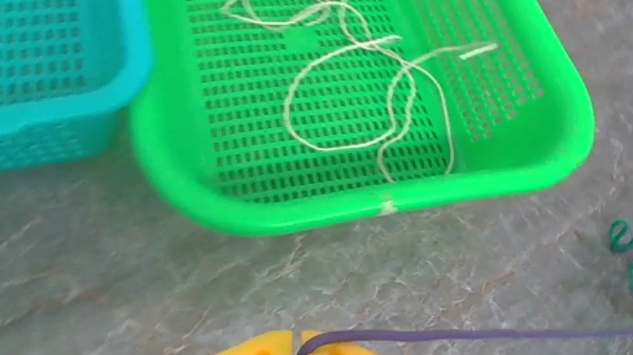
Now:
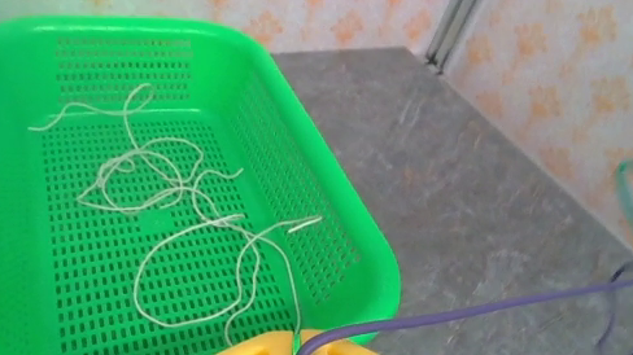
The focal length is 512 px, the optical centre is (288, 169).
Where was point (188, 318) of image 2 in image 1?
[339, 143]
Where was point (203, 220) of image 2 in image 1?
[351, 42]
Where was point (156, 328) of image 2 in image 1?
[307, 151]
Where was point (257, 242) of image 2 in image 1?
[410, 70]
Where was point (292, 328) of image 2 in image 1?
[444, 165]
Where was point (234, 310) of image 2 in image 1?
[385, 139]
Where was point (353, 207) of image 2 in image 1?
[541, 34]
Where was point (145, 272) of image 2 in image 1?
[294, 93]
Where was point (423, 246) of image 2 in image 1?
[591, 88]
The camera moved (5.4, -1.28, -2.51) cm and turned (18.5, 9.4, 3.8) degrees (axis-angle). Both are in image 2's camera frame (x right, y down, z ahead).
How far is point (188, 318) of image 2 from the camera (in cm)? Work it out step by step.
Same point in image 1: (339, 143)
Lens distortion: small
Corrected for the turn = (339, 143) rotated by (-18.5, -9.4, -3.8) degrees = (258, 311)
Parallax in x = 258 − 188 = 70 px
Pixels from centre = 258 − 288 = -30 px
Depth = (focal length × move right − pixels from centre × move ahead) / parallax = (512 × 5.4 − (-30) × (-2.51)) / 70 = (2764.8 − 75.3) / 70 = 2689.5 / 70 = 38.4 cm
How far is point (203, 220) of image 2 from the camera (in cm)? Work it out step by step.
Same point in image 1: (351, 42)
Lens distortion: small
Corrected for the turn = (351, 42) rotated by (-18.5, -9.4, -3.8) degrees = (263, 209)
Parallax in x = 263 − 203 = 60 px
Pixels from centre = 263 − 288 = -25 px
Depth = (focal length × move right − pixels from centre × move ahead) / parallax = (512 × 5.4 − (-25) × (-2.51)) / 60 = (2764.8 − 62.75) / 60 = 2702.05 / 60 = 45.0 cm
